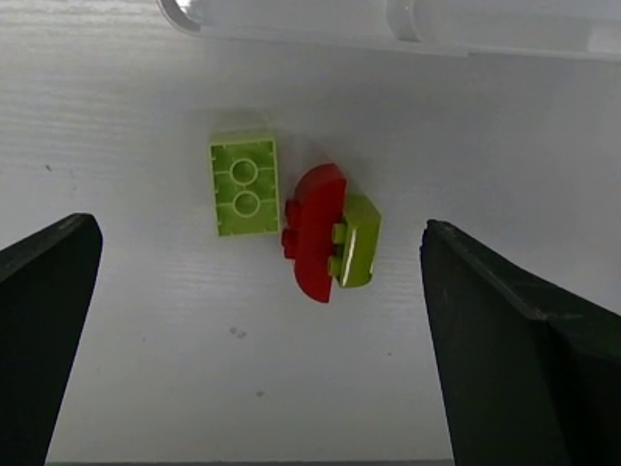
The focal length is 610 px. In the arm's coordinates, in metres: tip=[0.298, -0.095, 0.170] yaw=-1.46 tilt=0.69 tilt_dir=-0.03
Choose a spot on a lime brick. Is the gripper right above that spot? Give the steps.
Lime brick: pixel (244, 182)
Going straight down, the gripper lands at: (231, 138)
Offset right in the image ≈ 0.006 m
Offset up in the image ≈ -0.021 m
Image right, in the arm's axes = (cos(yaw), sin(yaw)) = (cos(-1.46), sin(-1.46)) = (0.111, -0.994)
Image up, in the arm's axes = (-sin(yaw), cos(yaw)) = (0.994, 0.111)
Move = offset right × image right + offset up × image up = 0.006 × (0.111, -0.994) + (-0.021) × (0.994, 0.111) = (-0.020, -0.008) m
New position = tip + move = (0.298, -0.095) + (-0.020, -0.008) = (0.278, -0.103) m
Length of the move = √((-0.020)² + (-0.008)²) = 0.022 m
Lined up (within 0.02 m)? 0.022 ≥ 0.02, so no
